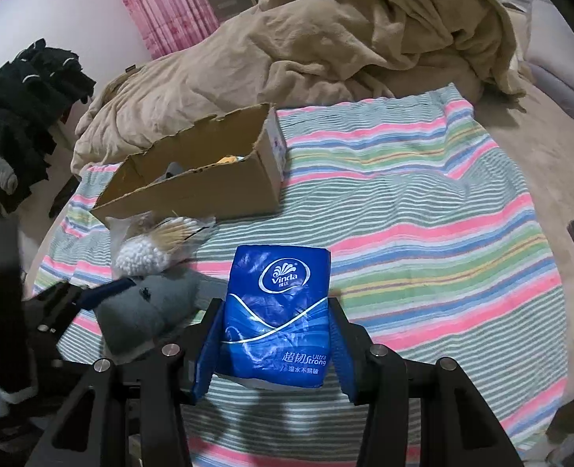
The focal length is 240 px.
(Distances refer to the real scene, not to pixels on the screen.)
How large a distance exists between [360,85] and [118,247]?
16.77 inches

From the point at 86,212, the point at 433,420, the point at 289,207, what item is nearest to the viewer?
the point at 433,420

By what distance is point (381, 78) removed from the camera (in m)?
0.325

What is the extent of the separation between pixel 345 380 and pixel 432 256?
0.142 meters

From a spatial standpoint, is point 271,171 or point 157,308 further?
point 271,171

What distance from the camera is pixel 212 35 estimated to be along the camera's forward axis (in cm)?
48.1

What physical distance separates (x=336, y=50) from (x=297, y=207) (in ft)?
0.916

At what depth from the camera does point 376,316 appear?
0.499 ft

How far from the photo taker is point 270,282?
117 mm

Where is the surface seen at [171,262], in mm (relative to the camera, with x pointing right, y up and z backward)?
(-97, -24, -187)

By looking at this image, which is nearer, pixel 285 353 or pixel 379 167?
pixel 285 353

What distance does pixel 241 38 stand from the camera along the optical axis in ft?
1.034

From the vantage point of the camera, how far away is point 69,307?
0.121 m

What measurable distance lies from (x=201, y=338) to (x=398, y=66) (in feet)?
1.450

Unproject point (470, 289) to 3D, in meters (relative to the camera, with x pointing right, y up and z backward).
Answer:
(0.150, -0.044, -0.152)

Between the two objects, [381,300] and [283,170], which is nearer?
[381,300]

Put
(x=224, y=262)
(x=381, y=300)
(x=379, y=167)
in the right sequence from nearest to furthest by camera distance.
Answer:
(x=381, y=300) → (x=224, y=262) → (x=379, y=167)

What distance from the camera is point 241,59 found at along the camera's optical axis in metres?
0.325

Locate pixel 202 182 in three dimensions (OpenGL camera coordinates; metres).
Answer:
(-0.075, 0.046, -0.205)

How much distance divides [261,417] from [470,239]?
8.72 inches

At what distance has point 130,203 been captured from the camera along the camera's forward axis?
229 mm

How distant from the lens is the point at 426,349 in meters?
0.136

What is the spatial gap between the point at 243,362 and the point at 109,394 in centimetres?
6.0
